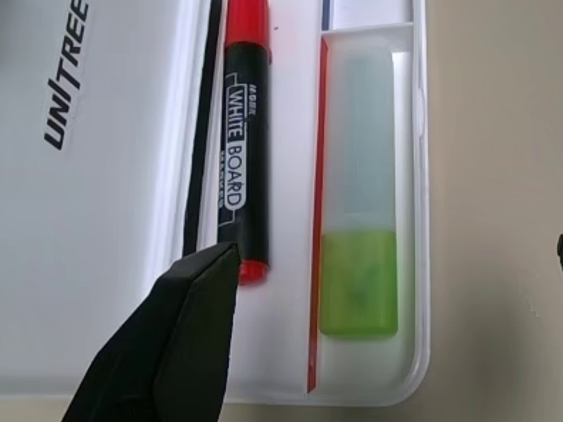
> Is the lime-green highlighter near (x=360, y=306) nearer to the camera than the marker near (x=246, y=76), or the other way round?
The lime-green highlighter.
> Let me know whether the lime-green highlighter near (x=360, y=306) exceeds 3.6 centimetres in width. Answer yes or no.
No.
